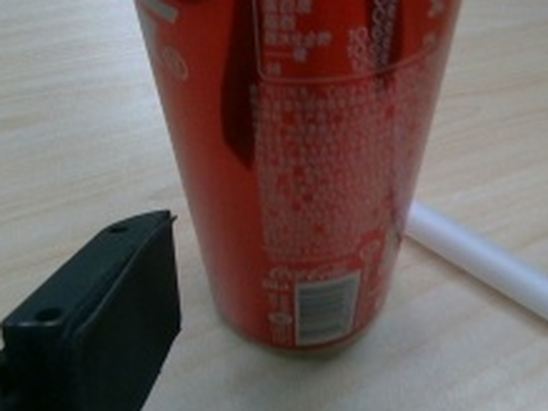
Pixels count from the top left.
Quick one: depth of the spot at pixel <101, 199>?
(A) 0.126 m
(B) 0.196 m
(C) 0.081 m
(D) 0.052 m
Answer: (B) 0.196 m
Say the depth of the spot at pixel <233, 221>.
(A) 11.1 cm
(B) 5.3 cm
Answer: (A) 11.1 cm
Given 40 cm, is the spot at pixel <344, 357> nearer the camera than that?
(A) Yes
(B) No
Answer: (A) Yes
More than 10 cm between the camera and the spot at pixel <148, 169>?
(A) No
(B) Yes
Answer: (B) Yes
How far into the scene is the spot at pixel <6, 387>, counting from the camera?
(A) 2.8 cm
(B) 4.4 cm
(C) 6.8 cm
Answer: (C) 6.8 cm
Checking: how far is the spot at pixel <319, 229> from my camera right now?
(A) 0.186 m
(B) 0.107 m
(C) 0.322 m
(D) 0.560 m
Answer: (B) 0.107 m
